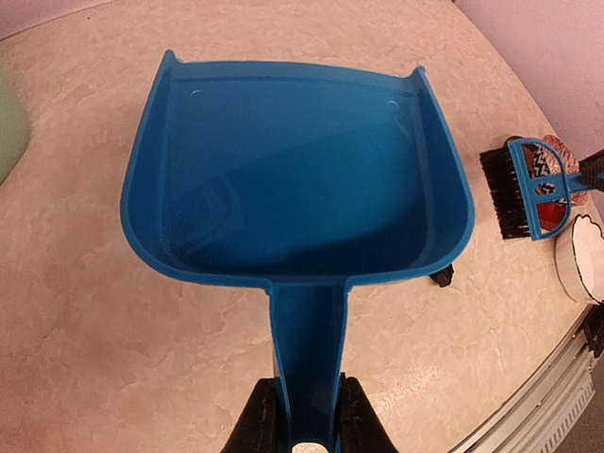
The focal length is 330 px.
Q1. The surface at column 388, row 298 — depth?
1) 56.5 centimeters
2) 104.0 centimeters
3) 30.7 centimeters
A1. 3) 30.7 centimeters

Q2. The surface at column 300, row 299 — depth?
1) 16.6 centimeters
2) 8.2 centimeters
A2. 2) 8.2 centimeters

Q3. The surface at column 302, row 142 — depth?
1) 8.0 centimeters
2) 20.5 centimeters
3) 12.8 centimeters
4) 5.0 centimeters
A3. 3) 12.8 centimeters

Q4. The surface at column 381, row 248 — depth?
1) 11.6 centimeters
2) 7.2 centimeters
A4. 1) 11.6 centimeters

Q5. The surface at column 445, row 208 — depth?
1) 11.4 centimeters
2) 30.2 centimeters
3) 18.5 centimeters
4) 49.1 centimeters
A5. 1) 11.4 centimeters

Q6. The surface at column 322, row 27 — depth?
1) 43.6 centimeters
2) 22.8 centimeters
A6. 1) 43.6 centimeters

